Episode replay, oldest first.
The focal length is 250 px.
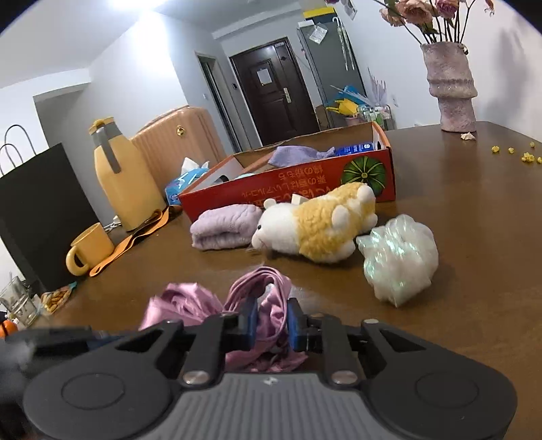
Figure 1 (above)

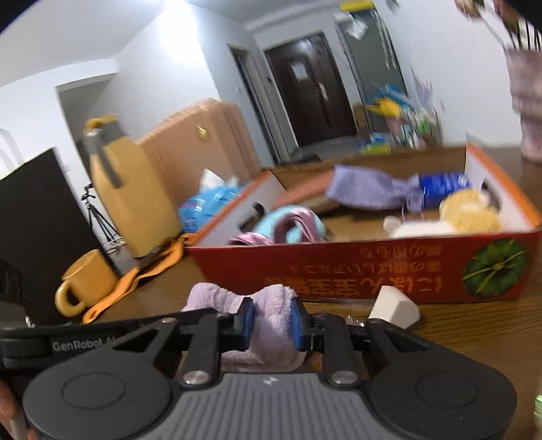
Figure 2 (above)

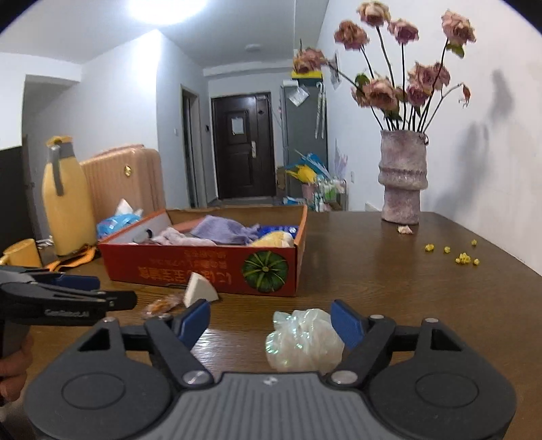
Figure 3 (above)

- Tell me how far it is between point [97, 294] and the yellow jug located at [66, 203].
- 0.506 m
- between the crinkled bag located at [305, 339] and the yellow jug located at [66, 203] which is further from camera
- The yellow jug
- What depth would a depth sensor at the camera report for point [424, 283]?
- 0.323 m
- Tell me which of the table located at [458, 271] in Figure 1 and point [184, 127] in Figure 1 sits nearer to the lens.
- The table located at [458, 271] in Figure 1
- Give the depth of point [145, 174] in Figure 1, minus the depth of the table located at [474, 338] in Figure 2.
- 0.467 m
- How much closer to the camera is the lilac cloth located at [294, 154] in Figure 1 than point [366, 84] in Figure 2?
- 1.811 m
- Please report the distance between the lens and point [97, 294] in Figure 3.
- 0.166 m
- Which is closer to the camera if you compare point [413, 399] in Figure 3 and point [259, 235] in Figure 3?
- Point [413, 399] in Figure 3
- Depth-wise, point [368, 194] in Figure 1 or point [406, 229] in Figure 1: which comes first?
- Point [406, 229] in Figure 1
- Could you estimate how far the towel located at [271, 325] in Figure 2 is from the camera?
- 0.129 m
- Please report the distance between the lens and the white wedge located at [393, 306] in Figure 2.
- 0.156 m
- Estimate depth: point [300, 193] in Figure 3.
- 3.149 m
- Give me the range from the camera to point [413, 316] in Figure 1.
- 0.158 m
